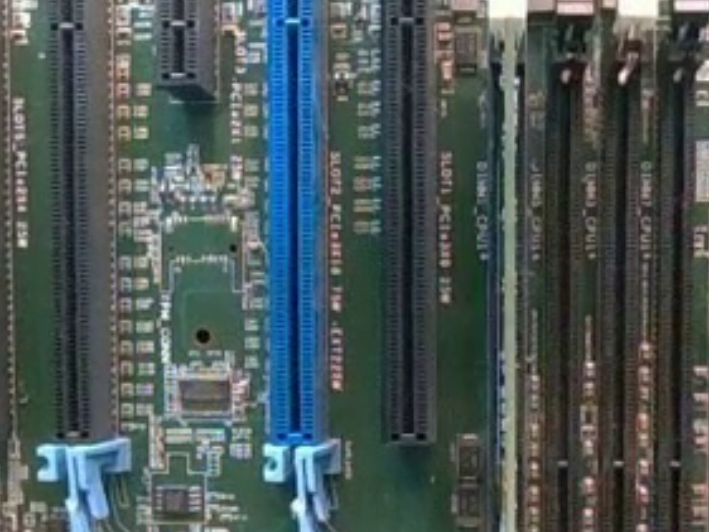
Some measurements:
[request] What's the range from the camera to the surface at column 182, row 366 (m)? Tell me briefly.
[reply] The surface at column 182, row 366 sits about 0.196 meters away.
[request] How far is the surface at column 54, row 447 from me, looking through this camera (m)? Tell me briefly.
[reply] About 0.184 meters from the camera.
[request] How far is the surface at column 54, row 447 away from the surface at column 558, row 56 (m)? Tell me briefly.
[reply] 0.115 meters
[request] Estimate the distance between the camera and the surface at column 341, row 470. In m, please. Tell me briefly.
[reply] Around 0.188 meters.
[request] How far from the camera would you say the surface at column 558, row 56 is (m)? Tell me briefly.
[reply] It's about 0.182 meters away.
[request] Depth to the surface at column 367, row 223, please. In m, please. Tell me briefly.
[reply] Estimated at 0.193 meters.
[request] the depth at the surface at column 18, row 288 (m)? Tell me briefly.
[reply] About 0.202 meters.
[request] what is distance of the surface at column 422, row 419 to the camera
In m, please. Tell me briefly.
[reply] 0.181 meters from the camera.
